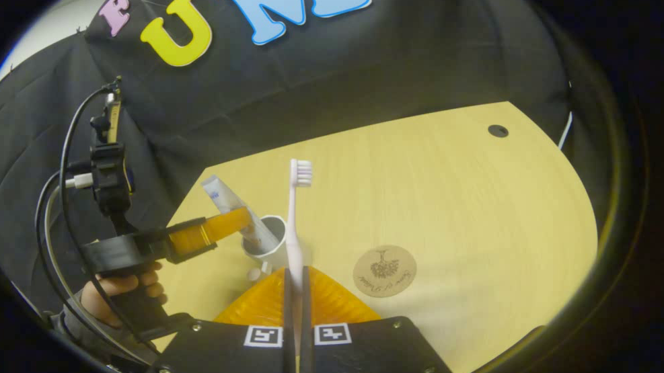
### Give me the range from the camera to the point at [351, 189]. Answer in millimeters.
452 mm.

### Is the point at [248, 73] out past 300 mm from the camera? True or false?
True.

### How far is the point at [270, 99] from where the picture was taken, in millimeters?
610 mm.

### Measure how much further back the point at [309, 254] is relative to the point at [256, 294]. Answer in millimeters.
248 mm.

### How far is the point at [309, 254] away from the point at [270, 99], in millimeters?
533 mm.

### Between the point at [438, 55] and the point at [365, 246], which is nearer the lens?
The point at [365, 246].

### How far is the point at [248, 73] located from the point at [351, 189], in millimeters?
501 mm.

